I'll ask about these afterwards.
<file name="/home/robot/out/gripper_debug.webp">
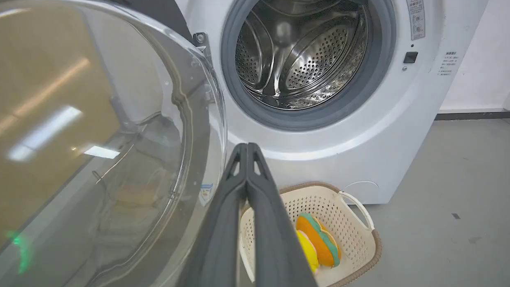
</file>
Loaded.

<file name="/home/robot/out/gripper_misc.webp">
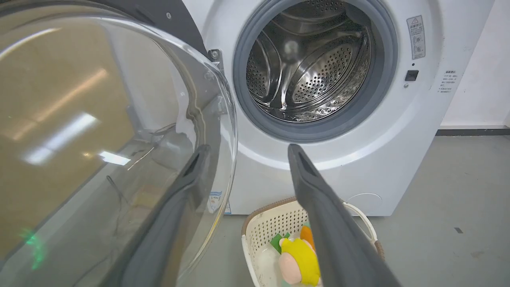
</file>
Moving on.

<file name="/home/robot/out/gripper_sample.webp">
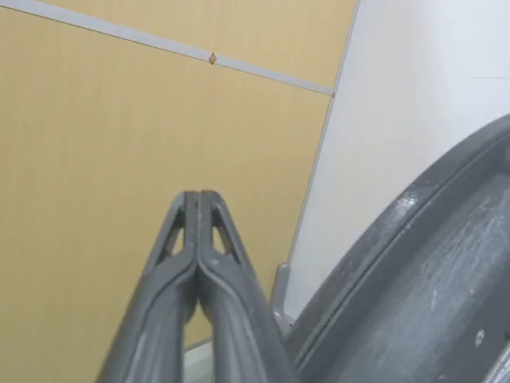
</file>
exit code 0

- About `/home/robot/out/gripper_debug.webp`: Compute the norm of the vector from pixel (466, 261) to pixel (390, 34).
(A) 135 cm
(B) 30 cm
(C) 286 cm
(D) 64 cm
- (D)
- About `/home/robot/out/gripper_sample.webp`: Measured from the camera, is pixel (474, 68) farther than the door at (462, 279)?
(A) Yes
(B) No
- (A)
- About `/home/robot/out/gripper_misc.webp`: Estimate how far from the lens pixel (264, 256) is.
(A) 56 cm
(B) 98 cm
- (A)
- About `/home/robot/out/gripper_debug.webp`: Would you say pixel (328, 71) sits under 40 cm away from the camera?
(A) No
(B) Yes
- (A)
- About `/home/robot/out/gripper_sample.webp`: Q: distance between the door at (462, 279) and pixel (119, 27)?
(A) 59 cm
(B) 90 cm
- (A)
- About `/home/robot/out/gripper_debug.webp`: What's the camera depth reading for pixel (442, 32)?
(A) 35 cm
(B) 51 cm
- (A)
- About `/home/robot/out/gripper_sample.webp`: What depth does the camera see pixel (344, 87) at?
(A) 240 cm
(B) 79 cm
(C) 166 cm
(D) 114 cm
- (D)
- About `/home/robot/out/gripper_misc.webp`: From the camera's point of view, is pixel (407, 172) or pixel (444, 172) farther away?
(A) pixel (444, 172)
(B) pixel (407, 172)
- (A)
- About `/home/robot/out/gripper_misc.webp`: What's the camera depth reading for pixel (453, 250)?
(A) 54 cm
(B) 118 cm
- (A)
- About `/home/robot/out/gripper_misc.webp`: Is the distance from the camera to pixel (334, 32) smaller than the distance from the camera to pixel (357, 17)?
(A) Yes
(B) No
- (B)
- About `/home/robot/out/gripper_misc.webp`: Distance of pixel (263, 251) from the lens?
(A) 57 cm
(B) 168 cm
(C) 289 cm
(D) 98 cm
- (A)
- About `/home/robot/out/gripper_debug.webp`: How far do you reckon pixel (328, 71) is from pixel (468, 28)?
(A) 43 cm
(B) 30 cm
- (A)
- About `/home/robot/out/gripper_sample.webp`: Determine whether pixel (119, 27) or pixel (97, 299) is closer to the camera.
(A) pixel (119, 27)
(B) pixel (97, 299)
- (A)
